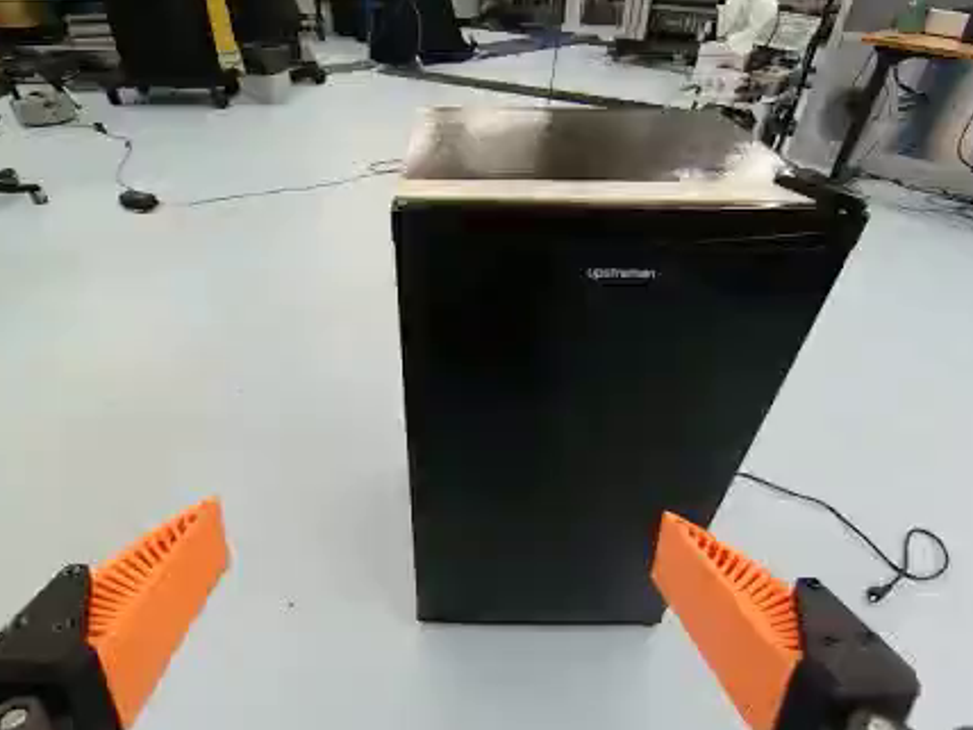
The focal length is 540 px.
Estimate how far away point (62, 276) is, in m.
2.022
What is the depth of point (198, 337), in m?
1.709
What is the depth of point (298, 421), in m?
1.409
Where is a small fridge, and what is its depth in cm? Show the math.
Pixel: (610, 380)
Edges: (401, 365), (792, 365)
Size in the image = 792 − 401 = 391 px
Real size ≈ 44.8 cm
Distance = focal length × real size ÷ size in the image = 540 × 44.8 ÷ 391 = 61.9 cm
